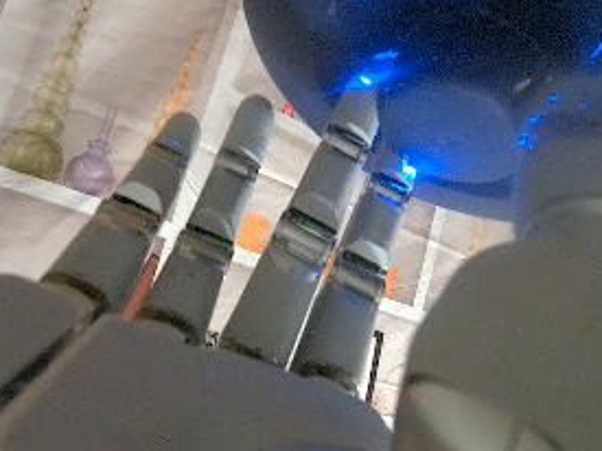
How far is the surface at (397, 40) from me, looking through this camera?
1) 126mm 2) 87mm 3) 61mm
1
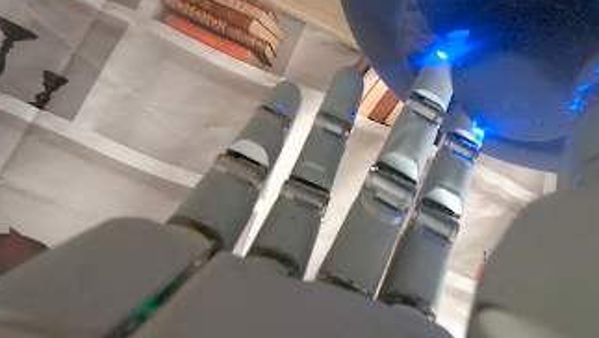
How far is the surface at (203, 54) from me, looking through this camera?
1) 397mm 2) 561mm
2
